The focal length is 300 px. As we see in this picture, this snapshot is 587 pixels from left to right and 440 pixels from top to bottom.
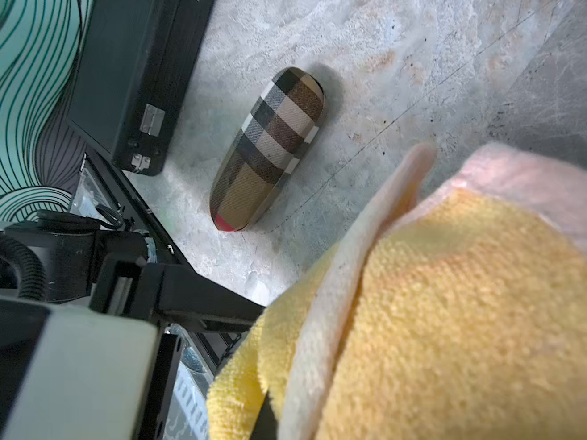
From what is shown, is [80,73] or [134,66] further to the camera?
[80,73]

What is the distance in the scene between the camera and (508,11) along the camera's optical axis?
20.6 cm

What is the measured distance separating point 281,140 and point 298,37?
120mm

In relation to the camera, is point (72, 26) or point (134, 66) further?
point (72, 26)

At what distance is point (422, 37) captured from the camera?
0.240 m

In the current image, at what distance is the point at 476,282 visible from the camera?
0.209ft

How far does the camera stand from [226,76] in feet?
1.233

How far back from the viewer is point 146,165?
41.3 centimetres

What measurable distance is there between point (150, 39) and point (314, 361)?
1.360 feet

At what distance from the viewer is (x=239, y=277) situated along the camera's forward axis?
328 millimetres

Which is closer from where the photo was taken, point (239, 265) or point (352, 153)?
point (352, 153)

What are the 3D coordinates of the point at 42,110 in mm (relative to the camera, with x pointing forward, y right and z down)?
(536, -434, -177)

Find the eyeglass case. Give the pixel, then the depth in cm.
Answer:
[269, 149], 27.2 cm

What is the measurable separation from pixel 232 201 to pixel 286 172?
59 mm

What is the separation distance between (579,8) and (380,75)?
0.409ft

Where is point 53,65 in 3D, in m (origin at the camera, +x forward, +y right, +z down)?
(0.518, -0.400, -0.239)

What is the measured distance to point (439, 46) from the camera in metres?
0.231

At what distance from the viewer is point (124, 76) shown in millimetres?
388
